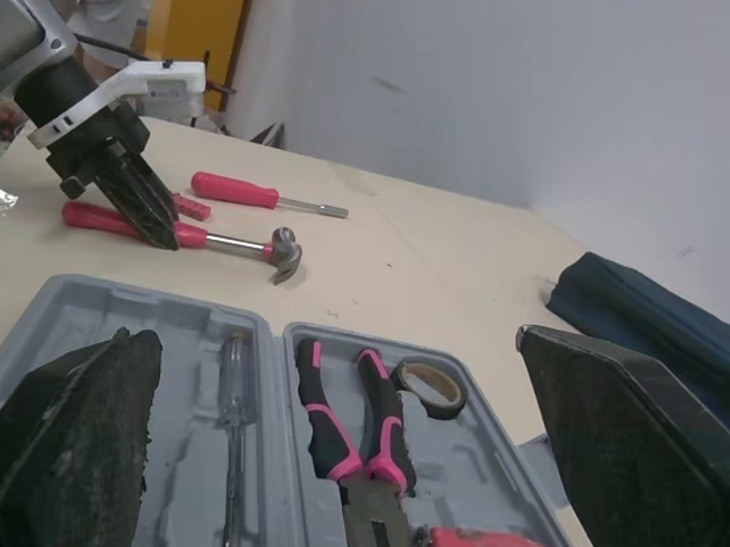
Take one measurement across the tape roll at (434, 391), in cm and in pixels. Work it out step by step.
Actual size ≈ 4.5 cm
Opposite edges: (400, 361), (458, 412)
Size in pixels = √((458 − 400)² + (412 − 361)²) = 77 px
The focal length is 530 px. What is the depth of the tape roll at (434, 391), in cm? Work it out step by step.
Distance from the camera = focal length × actual size ÷ size in pixels = 530 × 4.5 ÷ 77 = 31.0 cm
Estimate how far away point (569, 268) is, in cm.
53.5
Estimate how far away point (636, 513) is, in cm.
6.7
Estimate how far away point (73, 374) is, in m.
0.072
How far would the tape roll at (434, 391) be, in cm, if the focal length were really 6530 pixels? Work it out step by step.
Distance from the camera = focal length × actual size ÷ size in pixels = 6530 × 4.5 ÷ 77 = 381.6 cm
